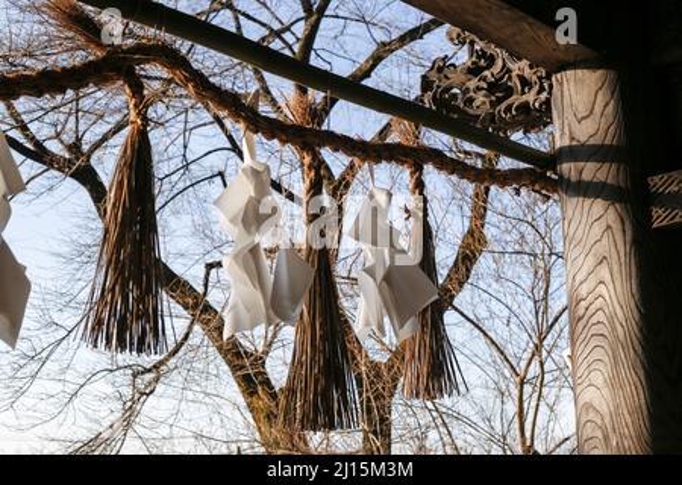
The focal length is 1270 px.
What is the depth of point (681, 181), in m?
2.68
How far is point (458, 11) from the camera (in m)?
2.53
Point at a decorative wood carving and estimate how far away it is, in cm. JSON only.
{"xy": [488, 87], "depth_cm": 314.1}
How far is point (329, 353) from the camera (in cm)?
263.5
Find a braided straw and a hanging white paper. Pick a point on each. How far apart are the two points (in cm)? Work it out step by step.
Braided straw: at (319, 332), depth ≈ 264.7 cm
Hanging white paper: at (247, 244), depth ≈ 247.4 cm
Offset across the image ≈ 22.8 cm
Depth offset = 264.7 − 247.4 = 17.3 cm
Total distance = √(offset across the image² + depth offset²) = √(22.8² + 17.3²) = 28.6 cm
